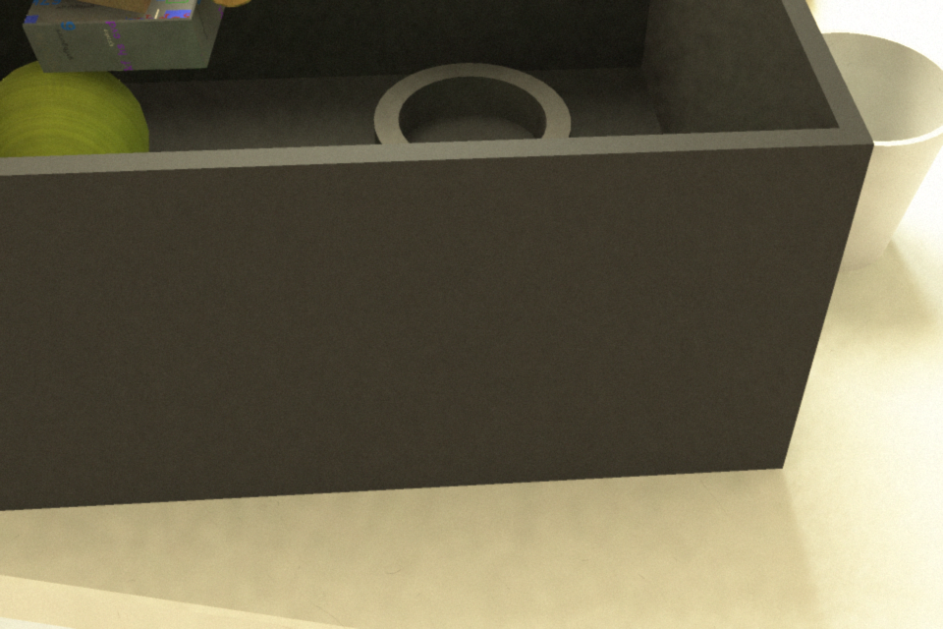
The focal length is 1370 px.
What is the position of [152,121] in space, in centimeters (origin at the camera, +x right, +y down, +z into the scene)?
(-17.0, -10.3, 73.3)

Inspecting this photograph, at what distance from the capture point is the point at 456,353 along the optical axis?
1.672 feet

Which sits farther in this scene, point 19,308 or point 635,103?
point 635,103

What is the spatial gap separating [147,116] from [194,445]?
26.5 cm

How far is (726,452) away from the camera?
565mm

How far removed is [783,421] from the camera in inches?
21.80

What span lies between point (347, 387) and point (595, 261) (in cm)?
10.7

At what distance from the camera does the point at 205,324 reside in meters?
0.488

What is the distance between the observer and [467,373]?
1.700 ft

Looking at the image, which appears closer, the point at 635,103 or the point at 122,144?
the point at 122,144

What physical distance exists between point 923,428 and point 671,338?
0.150 m

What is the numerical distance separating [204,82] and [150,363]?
300mm

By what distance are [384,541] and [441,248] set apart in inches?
5.37

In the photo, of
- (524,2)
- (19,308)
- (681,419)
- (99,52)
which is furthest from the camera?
(524,2)

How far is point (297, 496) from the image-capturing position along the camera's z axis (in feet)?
1.838

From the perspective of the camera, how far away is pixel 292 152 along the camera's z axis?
44.6 centimetres

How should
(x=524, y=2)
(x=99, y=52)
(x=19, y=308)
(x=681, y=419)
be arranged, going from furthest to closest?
1. (x=524, y=2)
2. (x=99, y=52)
3. (x=681, y=419)
4. (x=19, y=308)

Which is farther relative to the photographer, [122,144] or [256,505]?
[122,144]

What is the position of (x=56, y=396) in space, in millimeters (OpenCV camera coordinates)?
(-154, 30, 508)

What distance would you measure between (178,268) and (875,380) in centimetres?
31.9

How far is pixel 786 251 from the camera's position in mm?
487

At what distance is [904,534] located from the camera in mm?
553

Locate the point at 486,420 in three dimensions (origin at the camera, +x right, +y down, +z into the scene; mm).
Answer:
(6, 41, 538)
